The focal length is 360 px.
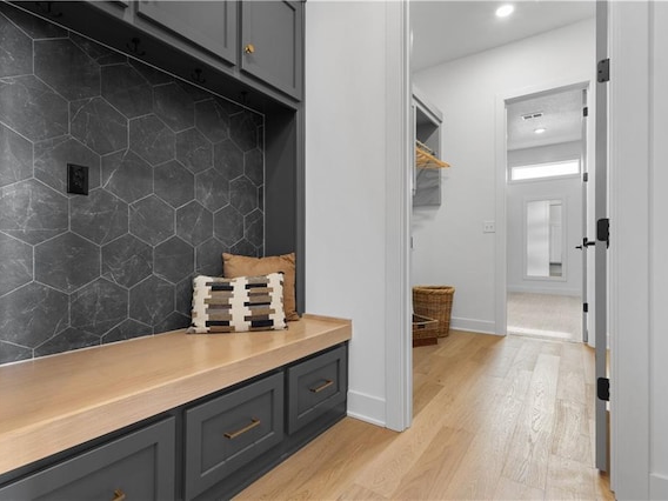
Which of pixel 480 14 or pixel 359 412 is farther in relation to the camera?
pixel 480 14

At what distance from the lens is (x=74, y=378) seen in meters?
1.14

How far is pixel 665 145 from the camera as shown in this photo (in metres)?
1.16

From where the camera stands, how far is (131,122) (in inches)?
64.8

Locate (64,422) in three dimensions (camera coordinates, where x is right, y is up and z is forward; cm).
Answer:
(-64, -41, 86)

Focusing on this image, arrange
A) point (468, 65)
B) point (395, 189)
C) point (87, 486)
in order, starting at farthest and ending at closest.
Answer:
1. point (468, 65)
2. point (395, 189)
3. point (87, 486)

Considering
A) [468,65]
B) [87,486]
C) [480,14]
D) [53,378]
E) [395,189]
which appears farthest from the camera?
[468,65]

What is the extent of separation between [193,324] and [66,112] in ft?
3.36

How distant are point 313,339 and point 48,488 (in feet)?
3.24

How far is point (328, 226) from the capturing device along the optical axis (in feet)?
6.54

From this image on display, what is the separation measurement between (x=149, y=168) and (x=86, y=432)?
3.91ft

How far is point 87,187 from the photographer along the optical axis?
4.88ft

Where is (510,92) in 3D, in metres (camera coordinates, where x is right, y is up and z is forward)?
(1.72, 1.54, 3.49)

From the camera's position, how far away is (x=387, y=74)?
1779 millimetres

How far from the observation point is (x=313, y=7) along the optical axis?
2055 millimetres

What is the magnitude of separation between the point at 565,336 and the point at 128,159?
3833mm

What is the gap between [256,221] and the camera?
224cm

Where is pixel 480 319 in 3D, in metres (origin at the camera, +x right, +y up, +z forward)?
(1.47, -0.69, 3.61)

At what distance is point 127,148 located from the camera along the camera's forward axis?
5.33ft

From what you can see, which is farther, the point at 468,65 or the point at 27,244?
the point at 468,65

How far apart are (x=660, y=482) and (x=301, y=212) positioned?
6.02 ft

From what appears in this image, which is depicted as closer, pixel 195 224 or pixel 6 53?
pixel 6 53

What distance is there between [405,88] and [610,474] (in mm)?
1772
